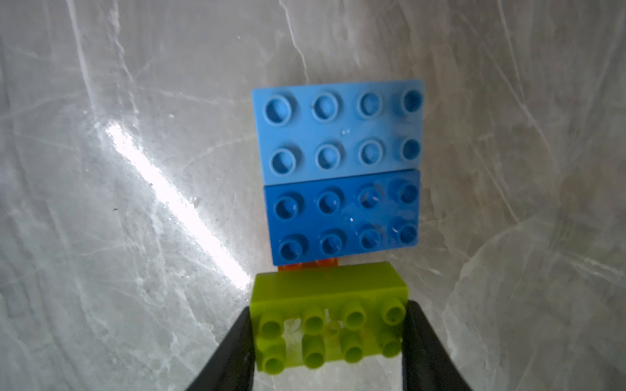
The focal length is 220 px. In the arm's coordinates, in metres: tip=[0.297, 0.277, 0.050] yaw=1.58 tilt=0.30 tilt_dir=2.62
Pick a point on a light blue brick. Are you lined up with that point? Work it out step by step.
Light blue brick: at (338, 129)
Where the gripper would land: (312, 319)
Gap right in the image ≈ 0.009 m
Gap up in the image ≈ 0.074 m
Image right, in the arm's axes = (cos(yaw), sin(yaw)) = (cos(1.58), sin(1.58)) = (-0.009, 1.000)
Image up, in the arm's axes = (-sin(yaw), cos(yaw)) = (-1.000, -0.009)
Move = gap right × image right + gap up × image up = 0.009 × (-0.009, 1.000) + 0.074 × (-1.000, -0.009) = (-0.074, 0.008) m
Goal = tip + move = (0.297, 0.277) + (-0.074, 0.008) = (0.223, 0.285) m
Length of the move = √((-0.074)² + 0.008²) = 0.074 m
Lined up (within 0.02 m)? 0.074 ≥ 0.02, so no
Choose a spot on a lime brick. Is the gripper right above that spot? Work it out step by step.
Lime brick: at (328, 287)
Where the gripper would land: (312, 319)
Gap right in the image ≈ 0.005 m
Gap up in the image ≈ 0.018 m
Image right, in the arm's axes = (cos(yaw), sin(yaw)) = (cos(1.58), sin(1.58)) = (-0.009, 1.000)
Image up, in the arm's axes = (-sin(yaw), cos(yaw)) = (-1.000, -0.009)
Move = gap right × image right + gap up × image up = 0.005 × (-0.009, 1.000) + 0.018 × (-1.000, -0.009) = (-0.018, 0.005) m
Goal = tip + move = (0.297, 0.277) + (-0.018, 0.005) = (0.279, 0.282) m
Length of the move = √((-0.018)² + 0.005²) = 0.019 m
Lined up (within 0.02 m)? 0.019 < 0.02, so yes
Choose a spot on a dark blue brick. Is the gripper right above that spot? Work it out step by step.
Dark blue brick: at (341, 216)
Where the gripper would land: (312, 319)
Gap right in the image ≈ 0.010 m
Gap up in the image ≈ 0.043 m
Image right, in the arm's axes = (cos(yaw), sin(yaw)) = (cos(1.58), sin(1.58)) = (-0.009, 1.000)
Image up, in the arm's axes = (-sin(yaw), cos(yaw)) = (-1.000, -0.009)
Move = gap right × image right + gap up × image up = 0.010 × (-0.009, 1.000) + 0.043 × (-1.000, -0.009) = (-0.043, 0.010) m
Goal = tip + move = (0.297, 0.277) + (-0.043, 0.010) = (0.254, 0.287) m
Length of the move = √((-0.043)² + 0.010²) = 0.044 m
Lined up (within 0.02 m)? 0.044 ≥ 0.02, so no
